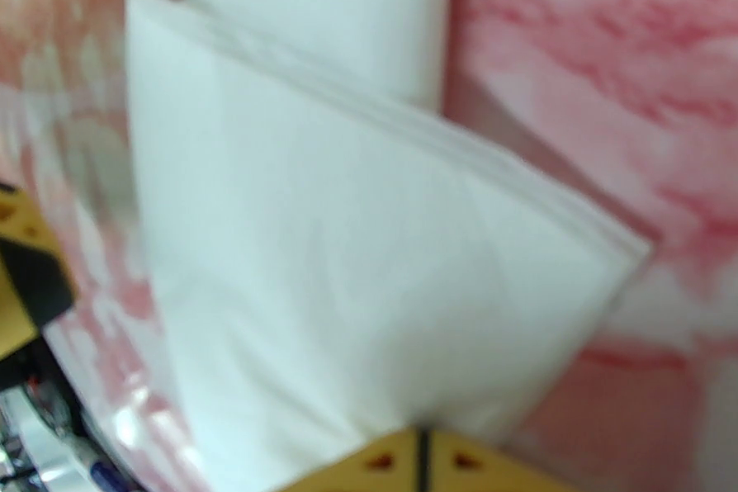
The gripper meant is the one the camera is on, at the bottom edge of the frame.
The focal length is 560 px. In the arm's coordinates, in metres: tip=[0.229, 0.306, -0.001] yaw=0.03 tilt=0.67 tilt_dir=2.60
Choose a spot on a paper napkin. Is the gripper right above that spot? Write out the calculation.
Paper napkin: at (330, 219)
Spot straight below the gripper: (450, 457)
Gap right in the image ~ -0.012 m
Gap up in the image ~ 0.045 m
Image right, in the arm's axes = (cos(yaw), sin(yaw)) = (cos(0.03), sin(0.03)) = (1.000, 0.030)
Image up, in the arm's axes = (-sin(yaw), cos(yaw)) = (-0.030, 1.000)
Move = gap right * image right + gap up * image up = -0.012 * (1.000, 0.030) + 0.045 * (-0.030, 1.000) = (-0.013, 0.045) m
New position = tip + move = (0.229, 0.306) + (-0.013, 0.045) = (0.216, 0.351) m
Length of the move = sqrt((-0.013)**2 + 0.045**2) = 0.047 m
Lined up (within 0.02 m)? 0.047 >= 0.02, so no
